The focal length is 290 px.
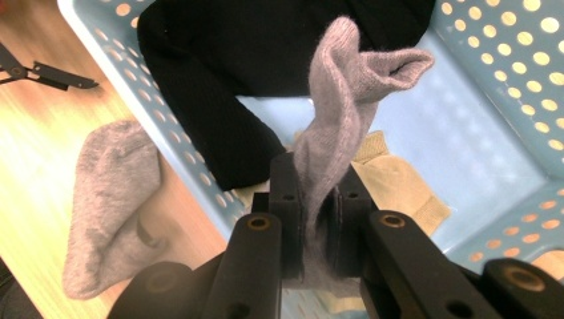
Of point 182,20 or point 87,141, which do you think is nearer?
point 182,20

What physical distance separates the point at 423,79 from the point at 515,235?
0.13 m

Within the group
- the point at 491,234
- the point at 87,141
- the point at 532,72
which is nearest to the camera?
the point at 532,72

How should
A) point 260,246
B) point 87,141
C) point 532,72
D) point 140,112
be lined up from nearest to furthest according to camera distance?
point 260,246 → point 140,112 → point 532,72 → point 87,141

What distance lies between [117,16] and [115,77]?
58mm

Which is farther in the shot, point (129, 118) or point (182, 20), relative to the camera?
point (129, 118)

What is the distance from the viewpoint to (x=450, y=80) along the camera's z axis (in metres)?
0.22

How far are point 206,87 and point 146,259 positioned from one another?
0.14m

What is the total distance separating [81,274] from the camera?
19.8 centimetres

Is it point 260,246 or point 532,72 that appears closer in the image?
point 260,246

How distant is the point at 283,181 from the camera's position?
9.0 centimetres

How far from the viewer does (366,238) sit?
0.07m

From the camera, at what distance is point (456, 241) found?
0.22 meters

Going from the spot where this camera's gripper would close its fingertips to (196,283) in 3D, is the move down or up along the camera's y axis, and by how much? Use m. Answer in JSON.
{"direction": "down", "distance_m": 0.019}

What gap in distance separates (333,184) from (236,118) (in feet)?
0.45

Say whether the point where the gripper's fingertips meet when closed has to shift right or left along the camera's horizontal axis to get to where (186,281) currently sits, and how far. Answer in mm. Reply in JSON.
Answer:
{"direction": "left", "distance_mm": 27}

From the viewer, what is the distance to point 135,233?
214 millimetres

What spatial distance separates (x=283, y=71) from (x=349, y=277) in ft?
0.57

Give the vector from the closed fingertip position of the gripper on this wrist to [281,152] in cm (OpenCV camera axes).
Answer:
(-0.9, -1.2, 10.5)

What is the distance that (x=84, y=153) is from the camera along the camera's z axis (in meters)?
0.23

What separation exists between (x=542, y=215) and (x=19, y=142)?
0.40 meters

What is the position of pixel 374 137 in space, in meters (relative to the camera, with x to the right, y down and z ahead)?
(0.070, -0.016, 0.219)

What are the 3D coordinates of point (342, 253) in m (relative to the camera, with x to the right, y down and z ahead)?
(0.017, 0.026, 0.080)

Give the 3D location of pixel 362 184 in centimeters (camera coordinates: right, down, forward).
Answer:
(2.4, 0.7, 8.7)

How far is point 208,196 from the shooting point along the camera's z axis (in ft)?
0.50

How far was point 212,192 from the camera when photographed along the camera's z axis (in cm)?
15.9

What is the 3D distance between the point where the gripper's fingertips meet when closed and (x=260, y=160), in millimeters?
98
